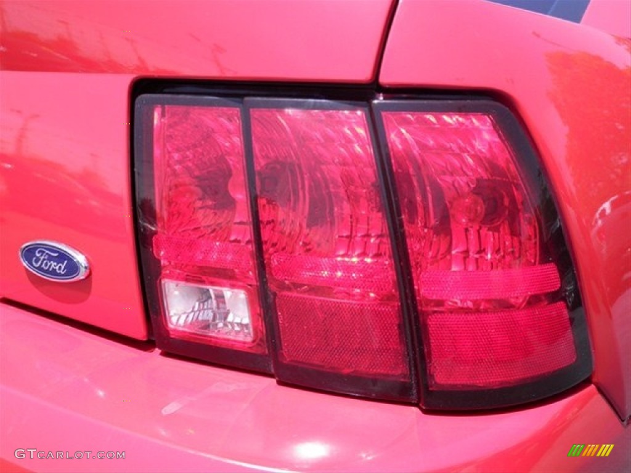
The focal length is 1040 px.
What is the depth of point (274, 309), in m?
0.877
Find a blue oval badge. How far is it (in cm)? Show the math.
Position in the image: (54, 261)
Edge pixels: (20, 252), (89, 271)
Size in the image = sqrt((89 - 20)**2 + (271 - 252)**2) = 72 px
Physical size ~ 6.7 cm
Depth = focal length * physical size / size in the image = 1040 * 6.7 / 72 = 96.8 cm
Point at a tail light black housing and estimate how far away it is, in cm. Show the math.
Position in the image: (358, 245)
Edge pixels: (137, 179), (582, 311)
Size in the image = sqrt((582 - 137)**2 + (311 - 179)**2) = 464 px
Physical size ~ 37.8 cm
Depth = focal length * physical size / size in the image = 1040 * 37.8 / 464 = 84.7 cm
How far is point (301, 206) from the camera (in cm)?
85.2
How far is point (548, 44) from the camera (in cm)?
84.9
